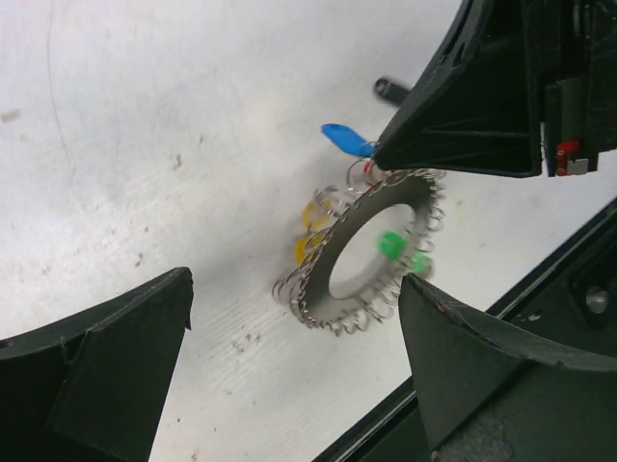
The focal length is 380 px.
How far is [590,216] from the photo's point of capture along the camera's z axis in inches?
16.94

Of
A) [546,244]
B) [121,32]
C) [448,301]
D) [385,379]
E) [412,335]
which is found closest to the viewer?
[448,301]

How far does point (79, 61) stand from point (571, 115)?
1.011 feet

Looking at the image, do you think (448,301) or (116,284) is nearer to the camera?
(448,301)

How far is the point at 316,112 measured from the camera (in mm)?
330

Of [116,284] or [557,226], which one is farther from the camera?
[557,226]

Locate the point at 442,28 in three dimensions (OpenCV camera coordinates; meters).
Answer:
(0.137, -0.208, 0.376)

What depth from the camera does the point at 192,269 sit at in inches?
11.47

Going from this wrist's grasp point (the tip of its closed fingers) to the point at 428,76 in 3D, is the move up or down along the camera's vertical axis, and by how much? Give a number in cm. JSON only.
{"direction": "up", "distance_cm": 9.1}

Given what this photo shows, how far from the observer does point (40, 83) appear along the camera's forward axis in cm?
26.6

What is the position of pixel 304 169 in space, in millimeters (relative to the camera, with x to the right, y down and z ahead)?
(-2, -56, 323)

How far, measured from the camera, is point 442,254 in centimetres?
36.3

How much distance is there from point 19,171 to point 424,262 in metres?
0.329

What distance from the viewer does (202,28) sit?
0.994 ft

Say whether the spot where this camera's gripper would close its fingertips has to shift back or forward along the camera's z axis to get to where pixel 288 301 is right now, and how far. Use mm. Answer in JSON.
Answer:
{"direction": "forward", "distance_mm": 163}

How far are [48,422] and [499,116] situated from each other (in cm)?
17.3

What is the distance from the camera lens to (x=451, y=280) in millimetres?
365

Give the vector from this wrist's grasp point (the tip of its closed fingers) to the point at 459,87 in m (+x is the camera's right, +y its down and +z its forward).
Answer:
(0.066, -0.077, 0.002)

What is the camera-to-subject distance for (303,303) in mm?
252

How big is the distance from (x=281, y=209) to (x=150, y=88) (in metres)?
0.137

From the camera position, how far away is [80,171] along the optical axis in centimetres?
27.1

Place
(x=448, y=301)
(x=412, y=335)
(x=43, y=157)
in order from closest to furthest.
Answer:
(x=448, y=301) < (x=412, y=335) < (x=43, y=157)

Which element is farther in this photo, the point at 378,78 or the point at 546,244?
the point at 546,244

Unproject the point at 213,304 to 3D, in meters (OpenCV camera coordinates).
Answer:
(-0.072, 0.054, 0.295)

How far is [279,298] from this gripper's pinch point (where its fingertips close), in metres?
0.165

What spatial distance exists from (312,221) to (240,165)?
7.5 centimetres

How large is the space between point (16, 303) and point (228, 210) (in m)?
0.158
